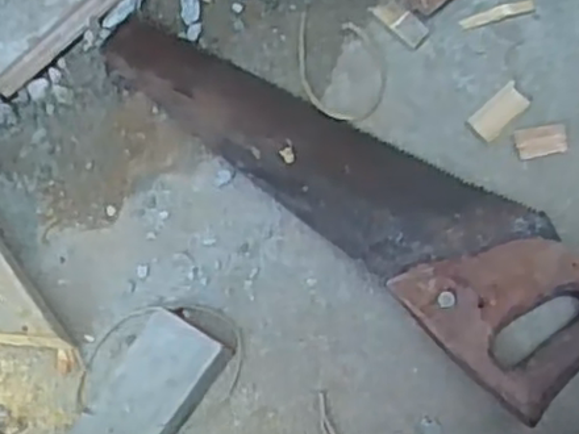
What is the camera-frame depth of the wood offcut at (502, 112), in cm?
62.5
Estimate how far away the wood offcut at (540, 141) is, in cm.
62.5
